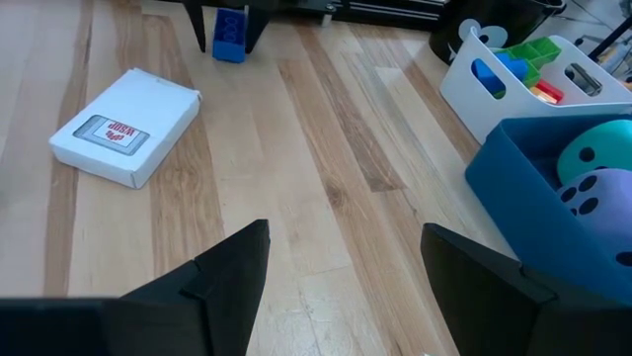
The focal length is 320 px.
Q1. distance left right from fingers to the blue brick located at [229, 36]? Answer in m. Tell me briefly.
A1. Something like 0.100 m to the left.

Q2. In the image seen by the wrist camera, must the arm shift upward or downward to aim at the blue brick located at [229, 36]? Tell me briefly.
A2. Up in the wrist-cam view.

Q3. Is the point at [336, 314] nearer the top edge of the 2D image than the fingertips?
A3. No.

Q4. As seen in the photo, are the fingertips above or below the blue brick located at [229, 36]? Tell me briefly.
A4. The fingertips appear below the blue brick located at [229, 36] in the photo.

